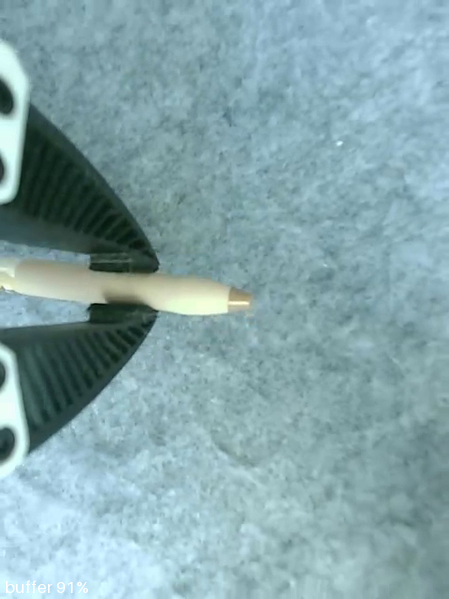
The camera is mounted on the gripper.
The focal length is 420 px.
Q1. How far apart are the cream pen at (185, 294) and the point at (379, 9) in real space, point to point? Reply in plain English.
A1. Straight-line distance, the cream pen at (185, 294) to the point at (379, 9): 99 millimetres.

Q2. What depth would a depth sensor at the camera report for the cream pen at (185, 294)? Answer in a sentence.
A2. Relative to the camera, the cream pen at (185, 294) sits at a depth of 120 millimetres.

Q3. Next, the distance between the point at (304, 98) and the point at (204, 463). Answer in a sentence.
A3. The straight-line distance between the point at (304, 98) and the point at (204, 463) is 116 millimetres.

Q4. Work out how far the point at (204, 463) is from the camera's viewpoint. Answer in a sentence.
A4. The distance between the camera and the point at (204, 463) comes out to 135 millimetres.

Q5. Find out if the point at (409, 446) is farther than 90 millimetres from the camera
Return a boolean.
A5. true

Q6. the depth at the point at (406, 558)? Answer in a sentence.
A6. In camera coordinates, the point at (406, 558) has a depth of 124 millimetres.

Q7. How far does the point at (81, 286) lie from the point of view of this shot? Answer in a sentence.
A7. The estimated depth of the point at (81, 286) from the camera is 125 millimetres.

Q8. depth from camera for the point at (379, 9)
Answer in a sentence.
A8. Relative to the camera, the point at (379, 9) sits at a depth of 120 millimetres.

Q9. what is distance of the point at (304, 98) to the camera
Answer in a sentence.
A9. The point at (304, 98) sits 125 millimetres from the camera.

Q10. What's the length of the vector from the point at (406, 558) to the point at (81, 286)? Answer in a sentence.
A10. The distance from the point at (406, 558) to the point at (81, 286) is 125 millimetres.

